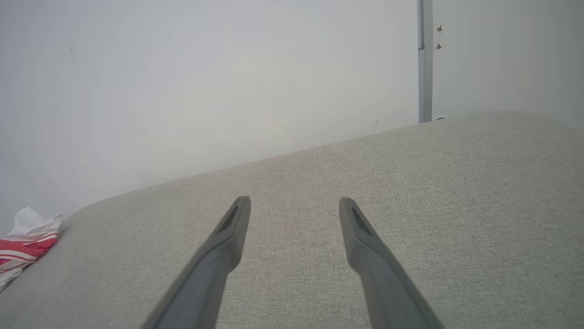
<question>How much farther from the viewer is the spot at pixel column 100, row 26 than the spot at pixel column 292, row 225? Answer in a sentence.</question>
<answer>The camera's distance to the spot at pixel column 100, row 26 is greater than its distance to the spot at pixel column 292, row 225 by 223 millimeters.</answer>
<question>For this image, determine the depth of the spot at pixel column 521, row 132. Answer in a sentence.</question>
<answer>The range from the camera to the spot at pixel column 521, row 132 is 308 millimeters.</answer>
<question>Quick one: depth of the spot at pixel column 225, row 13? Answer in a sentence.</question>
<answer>The depth of the spot at pixel column 225, row 13 is 473 millimeters.</answer>
